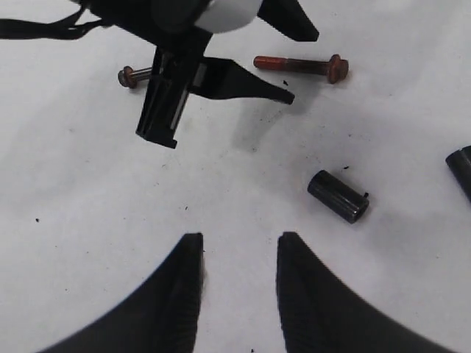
**What length does the sleeve have?**
My estimate is 36 mm.

**What distance is the bolt from the camera at?**
Its depth is about 261 mm.

**What does the sleeve measure across?**
Close to 17 mm.

